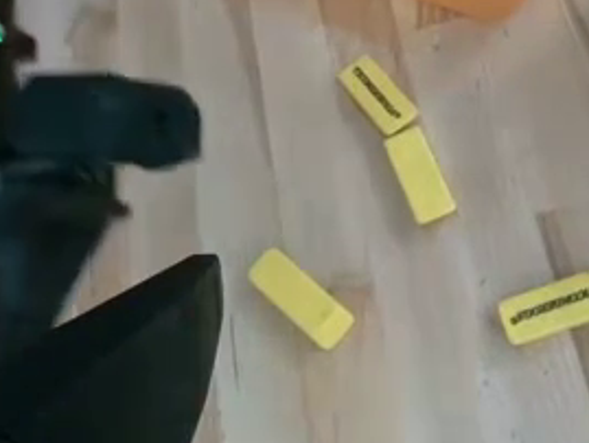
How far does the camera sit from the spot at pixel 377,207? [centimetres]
Maybe 37.7 centimetres.
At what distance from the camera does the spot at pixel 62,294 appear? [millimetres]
I'd say 265 millimetres.
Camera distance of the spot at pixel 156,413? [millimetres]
Somewhere near 88 millimetres.
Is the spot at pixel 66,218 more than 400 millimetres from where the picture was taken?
No.
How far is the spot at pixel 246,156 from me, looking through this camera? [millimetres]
Approximately 412 millimetres.
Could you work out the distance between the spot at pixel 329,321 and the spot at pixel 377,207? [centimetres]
roughly 6.5 centimetres
